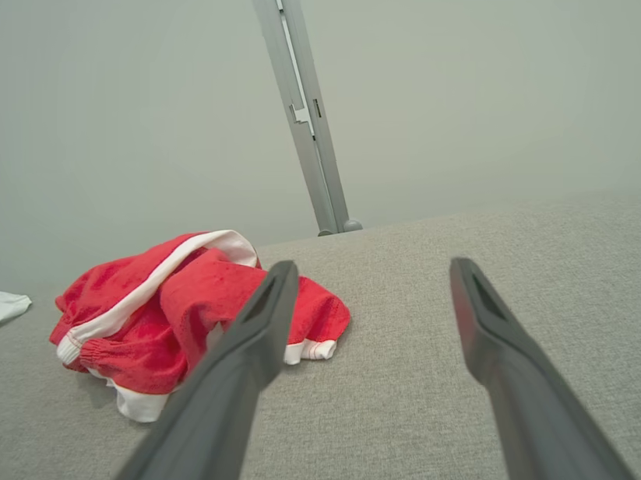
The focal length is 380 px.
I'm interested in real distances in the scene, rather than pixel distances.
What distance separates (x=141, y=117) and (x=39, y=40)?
0.220m

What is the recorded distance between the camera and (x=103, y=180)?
860mm

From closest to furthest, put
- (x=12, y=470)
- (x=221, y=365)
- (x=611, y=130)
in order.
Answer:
(x=221, y=365) → (x=12, y=470) → (x=611, y=130)

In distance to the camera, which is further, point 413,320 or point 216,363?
point 413,320

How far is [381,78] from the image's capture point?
0.716 metres

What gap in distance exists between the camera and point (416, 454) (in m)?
0.210

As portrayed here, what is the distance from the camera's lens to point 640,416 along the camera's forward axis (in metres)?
0.191

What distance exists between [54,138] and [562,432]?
0.996 m

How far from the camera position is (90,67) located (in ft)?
2.496

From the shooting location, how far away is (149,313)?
0.312 meters

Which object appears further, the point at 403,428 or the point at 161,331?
the point at 161,331

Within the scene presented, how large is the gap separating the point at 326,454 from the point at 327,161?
641 mm

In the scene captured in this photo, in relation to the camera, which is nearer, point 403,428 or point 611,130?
point 403,428

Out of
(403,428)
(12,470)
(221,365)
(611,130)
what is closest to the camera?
(221,365)

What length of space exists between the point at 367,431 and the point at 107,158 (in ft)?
2.677

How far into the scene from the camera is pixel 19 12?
2.402 ft

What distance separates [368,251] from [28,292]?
499 millimetres

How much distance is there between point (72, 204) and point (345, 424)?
0.882 meters

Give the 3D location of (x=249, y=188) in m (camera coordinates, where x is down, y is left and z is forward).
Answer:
(-0.108, 0.147, 0.831)

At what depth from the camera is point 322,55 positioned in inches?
28.04

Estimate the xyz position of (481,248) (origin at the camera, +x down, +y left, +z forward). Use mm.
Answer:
(9, -165, 379)

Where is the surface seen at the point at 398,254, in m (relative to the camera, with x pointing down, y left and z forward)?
(0.016, -0.085, 0.408)

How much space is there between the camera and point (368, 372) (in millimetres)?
269
